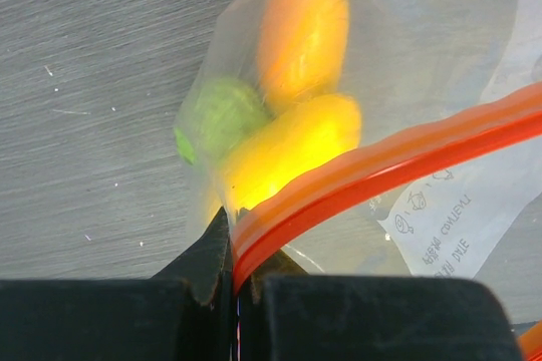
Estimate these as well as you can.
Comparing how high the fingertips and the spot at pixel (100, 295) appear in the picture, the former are higher.
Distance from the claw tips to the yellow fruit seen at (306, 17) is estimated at 20.5 cm.
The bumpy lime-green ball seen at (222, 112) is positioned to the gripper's left.
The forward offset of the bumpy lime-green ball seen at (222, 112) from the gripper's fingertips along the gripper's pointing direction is 15.5 cm.
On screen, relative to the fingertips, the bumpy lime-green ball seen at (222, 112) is higher.
